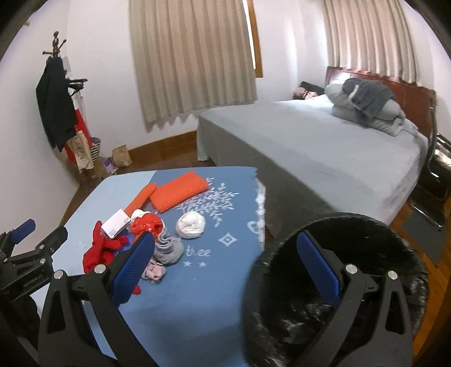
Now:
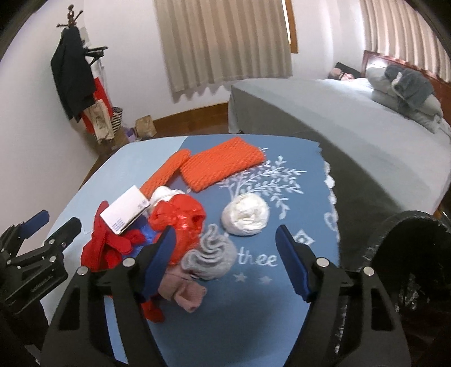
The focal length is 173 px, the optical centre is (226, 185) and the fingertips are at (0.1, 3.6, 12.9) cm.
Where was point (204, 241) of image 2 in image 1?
[160, 236]
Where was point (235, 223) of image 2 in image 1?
[182, 229]
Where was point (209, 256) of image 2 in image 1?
[163, 245]
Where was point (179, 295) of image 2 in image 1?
[148, 270]
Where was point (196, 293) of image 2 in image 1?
[158, 269]
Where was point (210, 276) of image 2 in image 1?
[166, 261]
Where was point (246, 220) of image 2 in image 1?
[189, 228]
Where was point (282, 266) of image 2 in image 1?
[213, 256]
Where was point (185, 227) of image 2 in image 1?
[150, 230]
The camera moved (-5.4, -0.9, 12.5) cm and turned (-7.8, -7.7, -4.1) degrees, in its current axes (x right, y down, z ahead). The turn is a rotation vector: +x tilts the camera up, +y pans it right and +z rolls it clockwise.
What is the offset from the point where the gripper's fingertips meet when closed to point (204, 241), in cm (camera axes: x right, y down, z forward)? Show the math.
Same point in image 1: (160, 236)
Lens distortion: too large to triangulate
Depth by eye ≈ 14.3 cm
Right of the camera ≈ -1.9 cm
Down from the camera ≈ 4.8 cm
Offset = (right, down, depth) - fingertips = (-1.9, 4.8, 14.3) - (0.1, 3.6, 12.9) = (-2.0, 1.2, 1.4) cm
Is that point where the fingertips would close? maybe
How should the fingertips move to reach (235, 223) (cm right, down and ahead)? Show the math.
Same point in image 1: (182, 229)
Lens distortion: too large to triangulate
Depth by eye ≈ 19.6 cm
Right of the camera = (x - centre x) × depth / focal length = (235 - 226) × 19.6 / 173 = 1.0 cm
Down from the camera = (y - centre y) × depth / focal length = (223 - 185) × 19.6 / 173 = 4.3 cm
Offset = (right, down, depth) - fingertips = (1.0, 4.3, 19.6) - (0.1, 3.6, 12.9) = (0.9, 0.7, 6.7) cm
Is that point where the fingertips would close? no
